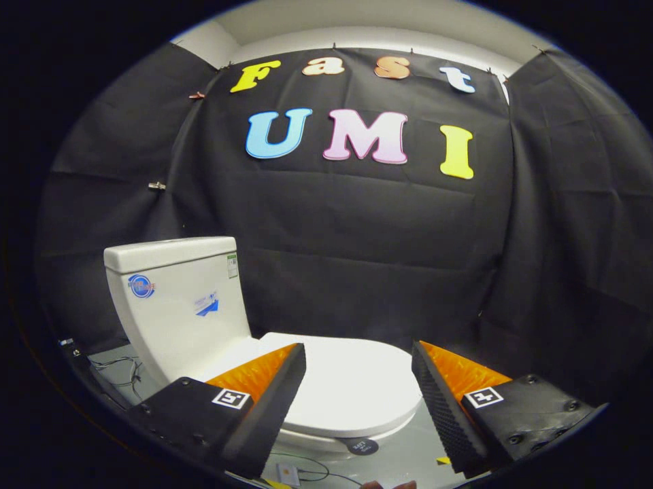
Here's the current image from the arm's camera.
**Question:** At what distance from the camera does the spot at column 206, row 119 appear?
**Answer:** roughly 96.1 centimetres

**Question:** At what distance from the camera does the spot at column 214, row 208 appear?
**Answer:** roughly 100.9 centimetres

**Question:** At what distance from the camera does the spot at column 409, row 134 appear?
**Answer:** roughly 83.0 centimetres

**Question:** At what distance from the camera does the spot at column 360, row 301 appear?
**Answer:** roughly 98.5 centimetres

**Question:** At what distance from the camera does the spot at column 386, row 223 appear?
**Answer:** roughly 89.3 centimetres

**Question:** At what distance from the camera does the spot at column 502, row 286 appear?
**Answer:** roughly 78.3 centimetres

